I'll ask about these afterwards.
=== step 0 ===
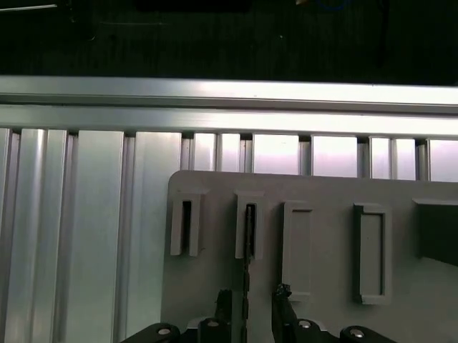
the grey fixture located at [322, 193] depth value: 0.182 metres
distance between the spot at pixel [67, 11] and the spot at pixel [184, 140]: 1.148 metres
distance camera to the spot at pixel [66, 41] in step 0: 1.019 metres
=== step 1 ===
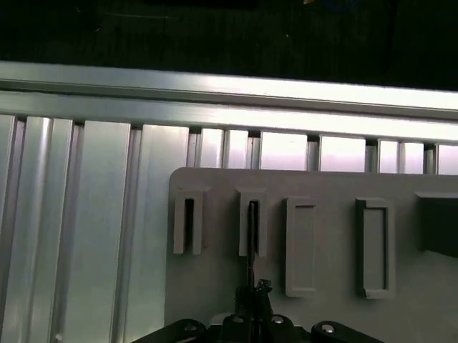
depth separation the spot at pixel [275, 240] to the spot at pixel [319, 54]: 0.830 metres
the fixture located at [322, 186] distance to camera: 0.181 metres
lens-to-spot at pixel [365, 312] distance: 0.177 metres
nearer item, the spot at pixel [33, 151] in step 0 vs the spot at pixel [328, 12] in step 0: The spot at pixel [33, 151] in step 0
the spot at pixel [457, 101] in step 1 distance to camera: 0.190 metres
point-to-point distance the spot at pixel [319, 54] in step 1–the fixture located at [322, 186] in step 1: 0.974 metres
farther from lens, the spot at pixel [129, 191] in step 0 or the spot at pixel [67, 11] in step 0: The spot at pixel [67, 11] in step 0
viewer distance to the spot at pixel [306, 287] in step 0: 0.169 metres
